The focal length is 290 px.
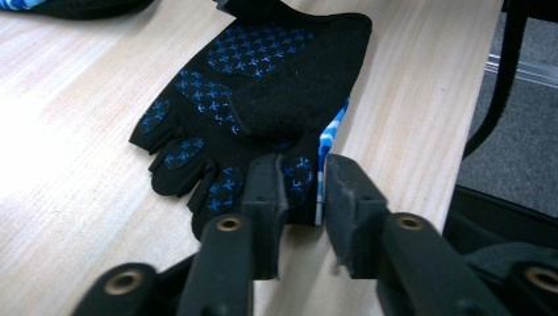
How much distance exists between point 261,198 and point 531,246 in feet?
0.746

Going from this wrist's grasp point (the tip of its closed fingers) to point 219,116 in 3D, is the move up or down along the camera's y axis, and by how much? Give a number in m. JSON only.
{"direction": "up", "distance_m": 0.026}

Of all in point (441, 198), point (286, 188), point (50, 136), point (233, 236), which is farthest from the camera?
point (50, 136)

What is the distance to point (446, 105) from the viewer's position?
13.3cm

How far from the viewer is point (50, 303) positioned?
101mm

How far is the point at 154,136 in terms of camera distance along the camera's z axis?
0.124m

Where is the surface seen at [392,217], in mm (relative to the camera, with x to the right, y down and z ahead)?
(28, 15, 70)

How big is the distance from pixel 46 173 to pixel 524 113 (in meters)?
1.124

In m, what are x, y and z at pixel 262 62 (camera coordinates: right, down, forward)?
(-0.008, -0.048, 0.142)

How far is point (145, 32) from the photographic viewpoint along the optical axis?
169 millimetres

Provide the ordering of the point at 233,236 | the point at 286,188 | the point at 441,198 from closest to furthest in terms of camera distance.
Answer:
the point at 233,236 < the point at 286,188 < the point at 441,198

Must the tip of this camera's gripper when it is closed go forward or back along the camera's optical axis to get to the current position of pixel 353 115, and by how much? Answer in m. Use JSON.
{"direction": "forward", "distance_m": 0.019}

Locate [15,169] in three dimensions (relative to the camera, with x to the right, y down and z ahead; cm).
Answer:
(-12.0, 0.5, 12.9)

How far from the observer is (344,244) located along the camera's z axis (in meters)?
0.076

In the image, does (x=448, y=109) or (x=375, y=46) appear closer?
(x=448, y=109)

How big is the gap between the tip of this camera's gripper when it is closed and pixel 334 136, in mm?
22

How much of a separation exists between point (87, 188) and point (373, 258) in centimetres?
11.8

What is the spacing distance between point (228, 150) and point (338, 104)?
0.168ft

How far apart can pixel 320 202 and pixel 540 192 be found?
93.3 centimetres

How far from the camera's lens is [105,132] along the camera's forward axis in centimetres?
13.6

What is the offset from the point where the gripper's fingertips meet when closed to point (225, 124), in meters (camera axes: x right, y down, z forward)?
(-0.033, -0.022, 0.012)

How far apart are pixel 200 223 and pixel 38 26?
0.174 metres

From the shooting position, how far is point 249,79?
136 mm

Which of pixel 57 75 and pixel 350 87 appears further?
pixel 57 75

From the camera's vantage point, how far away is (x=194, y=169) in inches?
4.62

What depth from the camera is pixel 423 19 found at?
16.2cm

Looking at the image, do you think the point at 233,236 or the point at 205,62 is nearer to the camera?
the point at 233,236
